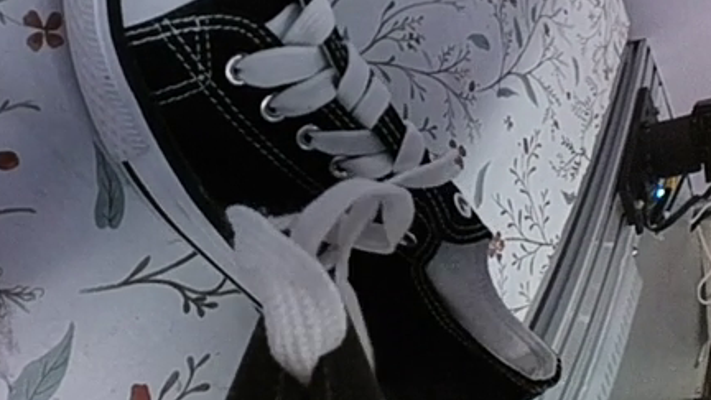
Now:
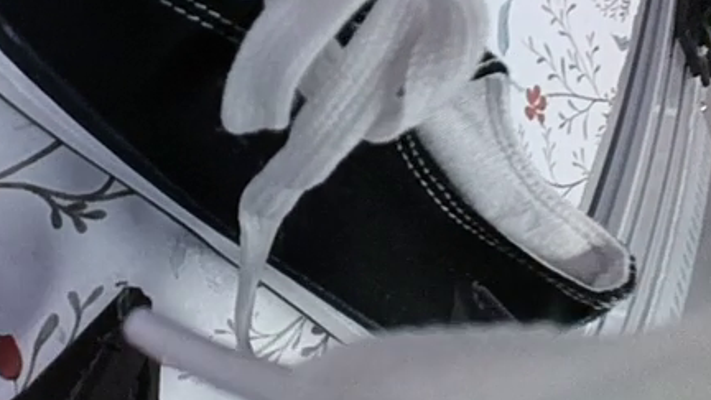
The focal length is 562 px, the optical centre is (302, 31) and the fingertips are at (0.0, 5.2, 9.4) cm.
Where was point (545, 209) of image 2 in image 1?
[503, 324]
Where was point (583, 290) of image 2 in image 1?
[525, 378]
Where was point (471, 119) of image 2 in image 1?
[464, 263]
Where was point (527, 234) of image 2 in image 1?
[491, 340]
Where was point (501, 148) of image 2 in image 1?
[479, 286]
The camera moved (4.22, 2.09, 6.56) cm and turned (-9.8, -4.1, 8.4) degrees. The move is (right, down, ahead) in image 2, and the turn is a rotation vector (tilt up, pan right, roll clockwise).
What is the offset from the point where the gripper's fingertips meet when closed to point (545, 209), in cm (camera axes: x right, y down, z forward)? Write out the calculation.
Same point in image 1: (503, 324)
Lens distortion: too large to triangulate
Estimated depth ≈ 13.2 cm
Right of the camera ≈ 6.3 cm
Down from the camera ≈ 4.6 cm
Offset = (right, down, depth) − fingertips = (6.3, 4.6, 13.2) − (0.0, 5.2, 9.4) = (6.3, -0.6, 3.8) cm
Would the fingertips close on that exact spot? no
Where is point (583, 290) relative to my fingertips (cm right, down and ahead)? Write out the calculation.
Same point in image 1: (525, 378)
Lens distortion: too large to triangulate
Estimated depth ≈ 11.9 cm
Right of the camera ≈ 7.1 cm
Down from the camera ≈ 6.5 cm
Offset = (right, down, depth) − fingertips = (7.1, 6.5, 11.9) − (0.0, 5.2, 9.4) = (7.1, 1.3, 2.5) cm
Would the fingertips close on that exact spot? no
